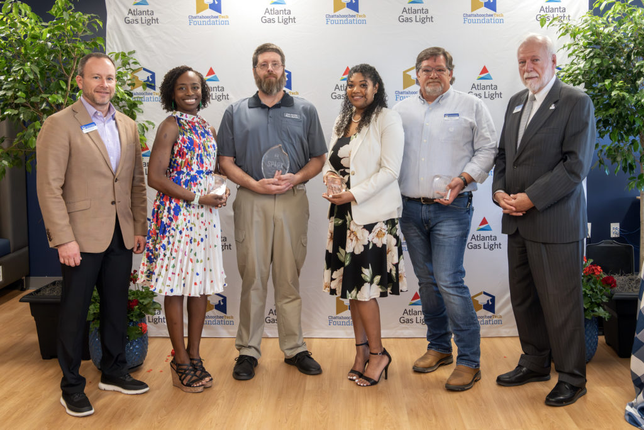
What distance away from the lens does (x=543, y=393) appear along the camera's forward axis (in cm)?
306

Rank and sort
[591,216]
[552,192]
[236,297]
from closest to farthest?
[552,192] < [236,297] < [591,216]

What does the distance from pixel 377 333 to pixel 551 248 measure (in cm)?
101

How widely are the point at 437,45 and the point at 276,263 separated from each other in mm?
1860

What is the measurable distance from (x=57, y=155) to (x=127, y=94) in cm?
93

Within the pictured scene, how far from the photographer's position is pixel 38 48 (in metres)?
3.23

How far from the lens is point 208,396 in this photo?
3.09 meters

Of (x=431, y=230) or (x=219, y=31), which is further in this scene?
(x=219, y=31)

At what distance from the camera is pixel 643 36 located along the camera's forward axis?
3.33 m

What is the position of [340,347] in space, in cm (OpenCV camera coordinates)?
(13, 89, 390)

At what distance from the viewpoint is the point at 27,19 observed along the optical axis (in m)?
3.32

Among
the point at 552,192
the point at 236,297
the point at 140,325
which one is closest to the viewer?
the point at 552,192

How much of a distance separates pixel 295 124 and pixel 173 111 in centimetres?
69

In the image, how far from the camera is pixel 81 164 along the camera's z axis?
2807 millimetres

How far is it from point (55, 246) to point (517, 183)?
2.33 metres

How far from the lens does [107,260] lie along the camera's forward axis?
297 cm

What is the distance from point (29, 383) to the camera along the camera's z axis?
3.29 m

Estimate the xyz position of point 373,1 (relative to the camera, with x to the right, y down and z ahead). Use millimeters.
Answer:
(348, -1449, 3914)

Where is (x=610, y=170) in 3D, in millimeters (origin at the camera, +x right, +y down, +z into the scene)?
(2447, -374, 4887)

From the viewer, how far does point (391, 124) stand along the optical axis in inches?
120

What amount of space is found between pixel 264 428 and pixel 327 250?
3.30ft

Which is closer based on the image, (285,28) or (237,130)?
(237,130)

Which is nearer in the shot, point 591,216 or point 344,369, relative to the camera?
point 344,369
